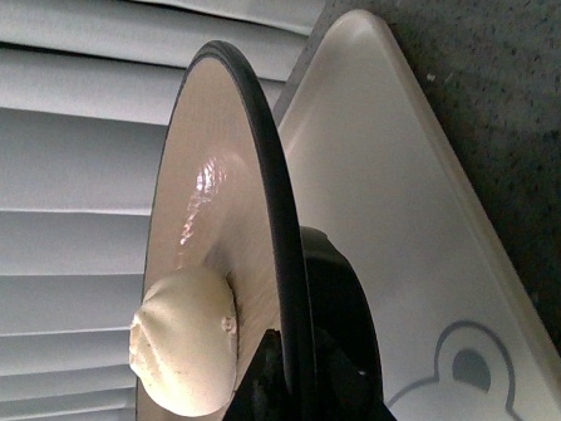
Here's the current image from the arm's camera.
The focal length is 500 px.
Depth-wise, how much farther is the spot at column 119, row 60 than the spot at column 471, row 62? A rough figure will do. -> ~5 inches
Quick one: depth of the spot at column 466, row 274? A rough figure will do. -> ~7 inches
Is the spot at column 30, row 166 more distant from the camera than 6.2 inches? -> Yes
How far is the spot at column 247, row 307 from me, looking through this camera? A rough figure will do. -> ~7 inches
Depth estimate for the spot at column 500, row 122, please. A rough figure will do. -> ~7 inches
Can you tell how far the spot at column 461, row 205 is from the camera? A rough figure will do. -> ~7 inches
